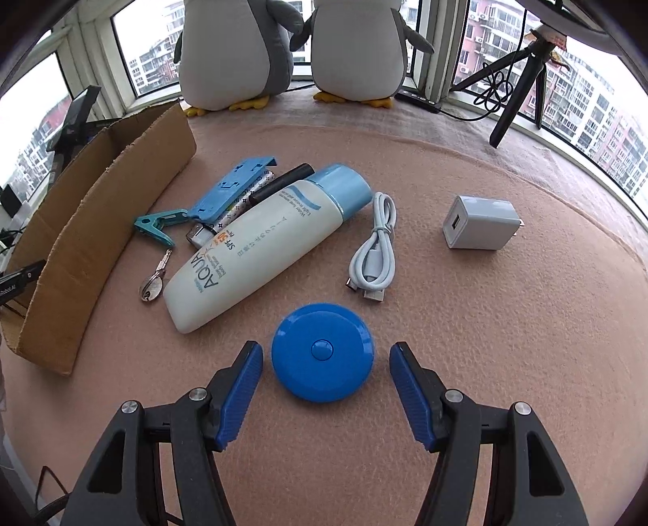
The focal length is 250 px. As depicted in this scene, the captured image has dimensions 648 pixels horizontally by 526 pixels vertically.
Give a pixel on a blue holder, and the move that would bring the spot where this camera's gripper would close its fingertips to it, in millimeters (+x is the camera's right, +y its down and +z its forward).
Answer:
(231, 188), offset (-69, -104, 35)

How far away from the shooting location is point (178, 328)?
0.389 ft

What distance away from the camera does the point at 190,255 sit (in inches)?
6.19

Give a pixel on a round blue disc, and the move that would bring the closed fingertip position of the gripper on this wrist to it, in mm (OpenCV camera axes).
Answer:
(322, 350), offset (-2, -4, -15)

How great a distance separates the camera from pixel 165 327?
13.3cm

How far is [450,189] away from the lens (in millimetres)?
185

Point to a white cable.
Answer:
[375,251]

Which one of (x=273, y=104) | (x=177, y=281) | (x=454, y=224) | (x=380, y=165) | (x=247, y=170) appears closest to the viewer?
(x=177, y=281)

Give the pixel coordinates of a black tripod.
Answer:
(523, 77)

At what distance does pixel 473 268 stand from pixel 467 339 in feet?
0.167

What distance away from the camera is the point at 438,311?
0.136 m

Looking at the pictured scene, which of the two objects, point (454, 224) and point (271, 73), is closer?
point (454, 224)

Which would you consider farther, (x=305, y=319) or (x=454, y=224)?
(x=454, y=224)

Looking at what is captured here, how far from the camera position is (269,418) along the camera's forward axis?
0.111 meters

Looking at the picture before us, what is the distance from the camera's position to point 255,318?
0.136 m

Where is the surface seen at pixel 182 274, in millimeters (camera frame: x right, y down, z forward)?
(-81, -3, 126)

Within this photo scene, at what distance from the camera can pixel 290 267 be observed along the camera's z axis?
0.496 feet

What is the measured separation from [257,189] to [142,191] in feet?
0.344

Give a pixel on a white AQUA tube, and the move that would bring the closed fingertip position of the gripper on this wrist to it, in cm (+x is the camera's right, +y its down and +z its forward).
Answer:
(259, 247), offset (-3.6, -5.4, -0.1)

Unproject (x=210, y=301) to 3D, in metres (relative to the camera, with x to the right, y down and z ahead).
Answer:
(-0.060, 0.011, 0.121)

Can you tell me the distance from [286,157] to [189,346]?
6.81 inches

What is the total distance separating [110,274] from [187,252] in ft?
0.269

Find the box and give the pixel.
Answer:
(93, 227)
